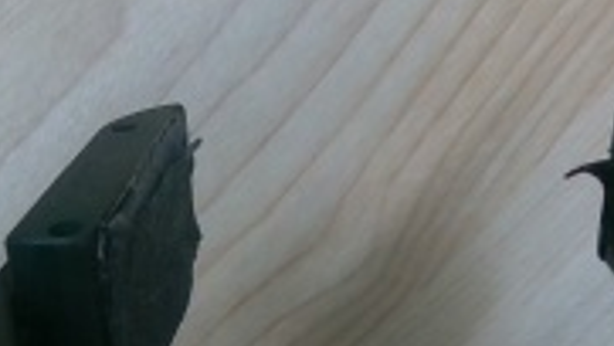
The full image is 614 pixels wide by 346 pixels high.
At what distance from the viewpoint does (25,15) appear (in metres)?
0.141

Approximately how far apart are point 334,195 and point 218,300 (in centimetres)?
2.8

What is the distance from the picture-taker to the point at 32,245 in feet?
0.238

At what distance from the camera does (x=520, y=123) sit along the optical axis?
0.448ft

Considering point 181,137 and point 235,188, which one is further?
point 235,188

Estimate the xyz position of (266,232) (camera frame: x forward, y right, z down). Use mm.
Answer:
(132, -7, 11)

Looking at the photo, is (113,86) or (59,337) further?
(113,86)

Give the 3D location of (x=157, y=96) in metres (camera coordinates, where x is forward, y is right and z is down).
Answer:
(0.138, -0.027, -0.014)

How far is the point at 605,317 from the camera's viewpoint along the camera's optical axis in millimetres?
129

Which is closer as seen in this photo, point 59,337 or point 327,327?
point 59,337

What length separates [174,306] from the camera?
97 mm

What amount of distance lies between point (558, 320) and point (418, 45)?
2.24 inches

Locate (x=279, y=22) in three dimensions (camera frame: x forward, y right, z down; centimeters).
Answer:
(14.1, -0.5, -2.9)

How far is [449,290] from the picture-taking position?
13.0 centimetres

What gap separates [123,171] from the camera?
0.086 meters

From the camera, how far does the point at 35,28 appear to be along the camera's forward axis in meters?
0.140

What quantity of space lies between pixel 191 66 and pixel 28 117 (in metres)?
0.031

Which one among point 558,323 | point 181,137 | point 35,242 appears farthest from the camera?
point 558,323

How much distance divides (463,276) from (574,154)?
1.25 inches

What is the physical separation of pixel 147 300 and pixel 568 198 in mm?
83

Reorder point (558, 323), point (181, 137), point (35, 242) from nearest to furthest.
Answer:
point (35, 242)
point (181, 137)
point (558, 323)

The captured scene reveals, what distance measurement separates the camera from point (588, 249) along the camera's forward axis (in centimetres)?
13.2

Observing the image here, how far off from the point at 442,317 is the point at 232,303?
3.7 cm
